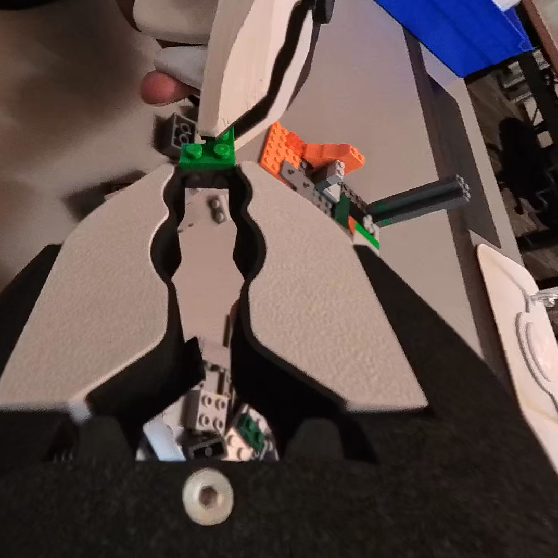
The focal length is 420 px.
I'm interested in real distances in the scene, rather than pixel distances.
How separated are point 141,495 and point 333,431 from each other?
0.090 feet

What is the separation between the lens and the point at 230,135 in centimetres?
12.2

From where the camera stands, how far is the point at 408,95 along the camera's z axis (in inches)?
20.98

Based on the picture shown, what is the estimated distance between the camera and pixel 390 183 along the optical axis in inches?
16.52

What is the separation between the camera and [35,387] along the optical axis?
2.53 inches

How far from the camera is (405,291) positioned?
9.0cm

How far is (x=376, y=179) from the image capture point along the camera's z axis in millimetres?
403

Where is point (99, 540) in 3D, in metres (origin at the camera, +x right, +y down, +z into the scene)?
(-0.020, 0.028, 0.049)

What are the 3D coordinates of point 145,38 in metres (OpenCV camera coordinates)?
(-0.083, -0.153, 0.233)

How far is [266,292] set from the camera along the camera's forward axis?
8.5 centimetres

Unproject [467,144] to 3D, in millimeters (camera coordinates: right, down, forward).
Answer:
(270, -204, 641)

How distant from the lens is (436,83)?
2.063ft

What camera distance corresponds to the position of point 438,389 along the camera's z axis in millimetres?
75
